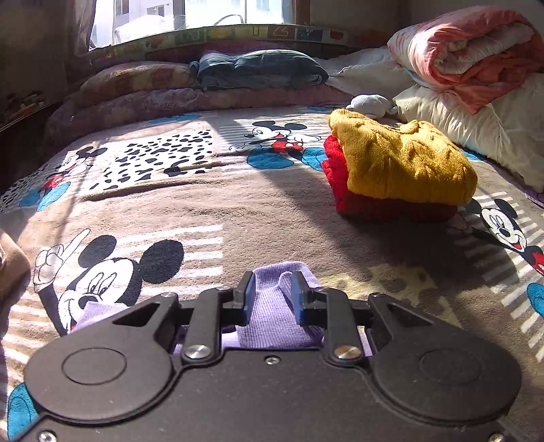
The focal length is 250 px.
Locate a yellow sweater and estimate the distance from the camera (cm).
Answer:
(401, 163), 26.9 cm

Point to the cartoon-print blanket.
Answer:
(238, 221)

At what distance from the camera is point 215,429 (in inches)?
1.47

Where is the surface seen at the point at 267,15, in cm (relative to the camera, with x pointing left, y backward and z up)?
(3.5, -118.3, 124.4)

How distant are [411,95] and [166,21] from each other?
54.95 inches

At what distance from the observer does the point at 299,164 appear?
47.3 centimetres

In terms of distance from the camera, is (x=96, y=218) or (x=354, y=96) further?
(x=354, y=96)

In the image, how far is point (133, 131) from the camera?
0.755m

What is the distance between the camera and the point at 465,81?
53.9 cm

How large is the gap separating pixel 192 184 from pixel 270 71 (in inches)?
30.88

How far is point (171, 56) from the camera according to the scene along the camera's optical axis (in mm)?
1110

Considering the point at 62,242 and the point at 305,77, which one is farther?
the point at 305,77

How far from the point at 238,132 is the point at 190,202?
14.16 inches

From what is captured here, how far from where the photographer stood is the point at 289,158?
49.6 cm

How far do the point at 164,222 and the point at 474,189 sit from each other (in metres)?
0.428

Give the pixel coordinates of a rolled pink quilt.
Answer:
(469, 51)

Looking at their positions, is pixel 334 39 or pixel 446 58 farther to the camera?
pixel 334 39

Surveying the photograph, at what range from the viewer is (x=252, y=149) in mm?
517

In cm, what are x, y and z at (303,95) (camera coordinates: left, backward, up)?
(-12.5, -97.4, 52.1)

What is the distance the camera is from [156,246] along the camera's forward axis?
282mm
